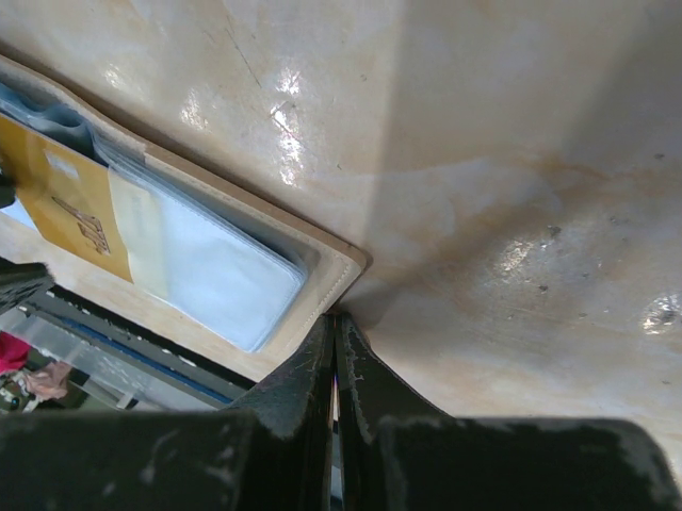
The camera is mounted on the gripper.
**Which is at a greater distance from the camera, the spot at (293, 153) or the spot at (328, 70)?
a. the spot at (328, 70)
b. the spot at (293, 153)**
b

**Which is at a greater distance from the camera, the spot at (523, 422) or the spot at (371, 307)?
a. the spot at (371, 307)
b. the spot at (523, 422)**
a

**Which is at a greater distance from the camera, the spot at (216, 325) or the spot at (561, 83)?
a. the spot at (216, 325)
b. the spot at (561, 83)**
a

